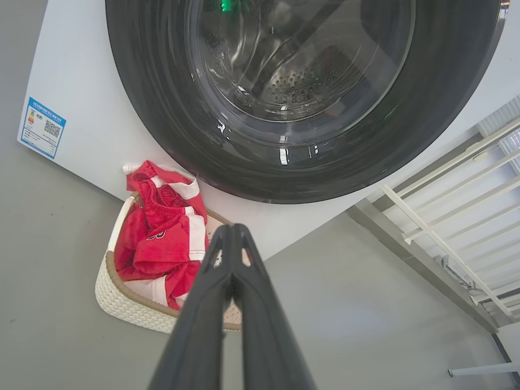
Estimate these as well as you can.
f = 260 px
Question: More than 100 millimetres wide: is that true of the blue label sticker at <44, 123>?
Answer: No

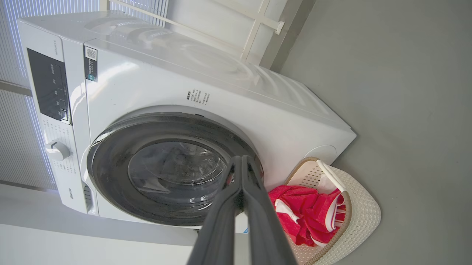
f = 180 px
Question: More than 40 millimetres wide: is that true of the white dial?
Answer: Yes

